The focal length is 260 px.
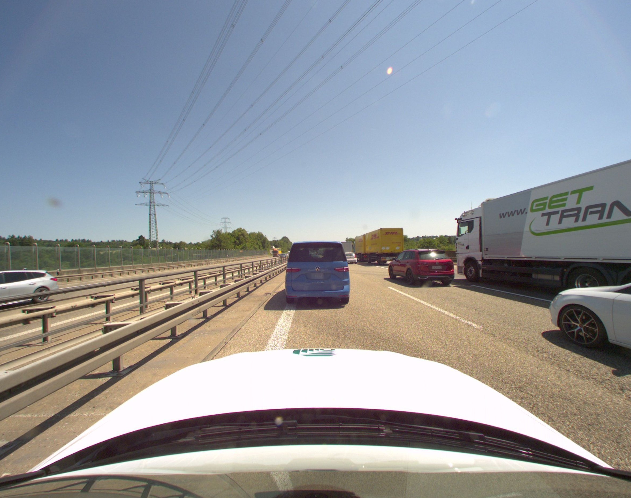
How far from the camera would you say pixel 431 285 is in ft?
36.9

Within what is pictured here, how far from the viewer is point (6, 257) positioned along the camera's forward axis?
19.8 meters

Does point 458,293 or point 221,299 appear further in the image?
point 458,293

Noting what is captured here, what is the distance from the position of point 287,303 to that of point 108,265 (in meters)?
32.6

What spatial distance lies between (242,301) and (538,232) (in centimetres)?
1003

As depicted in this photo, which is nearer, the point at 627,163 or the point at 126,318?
the point at 126,318

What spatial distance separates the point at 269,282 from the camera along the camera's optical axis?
41.4 feet

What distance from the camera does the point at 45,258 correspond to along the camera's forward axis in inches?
892

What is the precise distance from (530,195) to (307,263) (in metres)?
8.28

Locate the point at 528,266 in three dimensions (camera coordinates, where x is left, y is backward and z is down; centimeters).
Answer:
(-837, -1038, 68)

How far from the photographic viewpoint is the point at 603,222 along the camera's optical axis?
22.9 feet

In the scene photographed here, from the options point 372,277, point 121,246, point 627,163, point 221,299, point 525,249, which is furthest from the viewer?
point 121,246

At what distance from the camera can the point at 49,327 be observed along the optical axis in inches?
233

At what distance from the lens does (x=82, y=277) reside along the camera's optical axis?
1273cm

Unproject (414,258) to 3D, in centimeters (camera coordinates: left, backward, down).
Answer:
(-440, -1171, 45)

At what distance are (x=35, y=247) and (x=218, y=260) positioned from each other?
44195mm

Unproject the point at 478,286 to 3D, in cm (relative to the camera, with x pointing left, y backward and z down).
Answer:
(-670, -1081, 153)

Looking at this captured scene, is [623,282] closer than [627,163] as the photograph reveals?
Yes

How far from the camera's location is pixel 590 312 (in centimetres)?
403

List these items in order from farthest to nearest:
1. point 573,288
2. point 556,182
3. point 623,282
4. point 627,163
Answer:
point 556,182
point 627,163
point 573,288
point 623,282

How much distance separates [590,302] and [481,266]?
8.55 meters

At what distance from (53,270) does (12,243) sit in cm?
1509

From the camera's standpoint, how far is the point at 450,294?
9.03 meters
